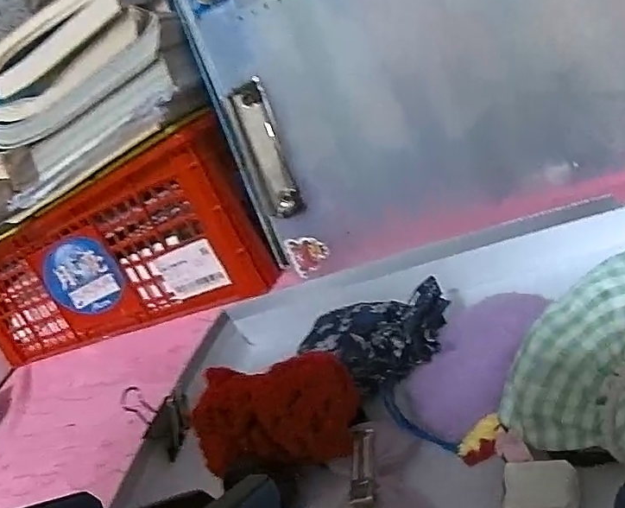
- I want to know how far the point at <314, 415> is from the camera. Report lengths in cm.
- That's 25.3 centimetres.
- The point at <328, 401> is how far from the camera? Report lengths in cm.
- 25.5 centimetres from the camera.
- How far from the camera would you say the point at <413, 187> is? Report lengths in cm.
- Approximately 43.6 centimetres.
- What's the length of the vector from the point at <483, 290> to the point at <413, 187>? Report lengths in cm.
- Approximately 12.7 centimetres.
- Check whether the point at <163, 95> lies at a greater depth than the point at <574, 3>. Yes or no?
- yes
